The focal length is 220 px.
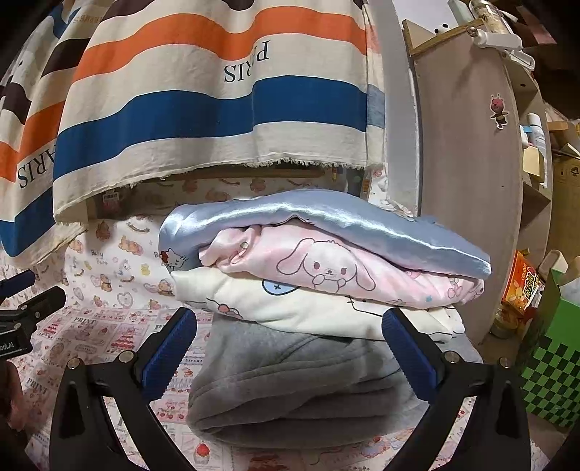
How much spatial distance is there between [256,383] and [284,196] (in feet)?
0.39

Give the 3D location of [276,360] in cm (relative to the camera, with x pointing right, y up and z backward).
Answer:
(-0.9, -7.2, -12.6)

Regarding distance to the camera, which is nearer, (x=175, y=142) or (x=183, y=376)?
(x=183, y=376)

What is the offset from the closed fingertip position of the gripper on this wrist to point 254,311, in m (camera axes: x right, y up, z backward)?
(-0.026, -0.009, -0.016)

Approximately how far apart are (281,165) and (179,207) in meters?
0.29

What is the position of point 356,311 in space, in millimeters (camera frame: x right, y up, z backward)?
(45, -46, -145)

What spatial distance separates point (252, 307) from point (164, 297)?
0.25 meters

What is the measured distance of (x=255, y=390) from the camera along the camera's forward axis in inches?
4.35

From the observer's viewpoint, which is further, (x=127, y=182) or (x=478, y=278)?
(x=127, y=182)

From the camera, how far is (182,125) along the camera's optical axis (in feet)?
0.73

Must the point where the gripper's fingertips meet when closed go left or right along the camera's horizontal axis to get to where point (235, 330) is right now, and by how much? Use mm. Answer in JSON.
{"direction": "left", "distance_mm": 42}

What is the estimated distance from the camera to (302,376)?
0.12m

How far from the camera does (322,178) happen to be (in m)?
0.41

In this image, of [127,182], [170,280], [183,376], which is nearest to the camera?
[183,376]

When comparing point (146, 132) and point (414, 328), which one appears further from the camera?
point (146, 132)

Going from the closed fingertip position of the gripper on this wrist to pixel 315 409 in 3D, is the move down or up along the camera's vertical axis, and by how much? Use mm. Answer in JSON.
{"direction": "down", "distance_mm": 84}

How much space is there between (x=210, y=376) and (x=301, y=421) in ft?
0.24

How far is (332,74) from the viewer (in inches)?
8.68

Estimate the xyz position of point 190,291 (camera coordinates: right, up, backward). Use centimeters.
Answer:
(-7.1, -3.3, -14.5)

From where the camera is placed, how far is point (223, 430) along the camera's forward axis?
11.1cm

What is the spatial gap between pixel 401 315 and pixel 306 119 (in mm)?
236

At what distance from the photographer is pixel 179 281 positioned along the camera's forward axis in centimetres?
14.3

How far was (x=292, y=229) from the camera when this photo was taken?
0.14 m

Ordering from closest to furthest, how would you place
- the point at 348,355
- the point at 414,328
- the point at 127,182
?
1. the point at 414,328
2. the point at 348,355
3. the point at 127,182

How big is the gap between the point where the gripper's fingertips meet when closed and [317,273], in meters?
0.03

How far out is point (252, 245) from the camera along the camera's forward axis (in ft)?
0.46

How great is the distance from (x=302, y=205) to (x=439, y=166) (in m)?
0.30
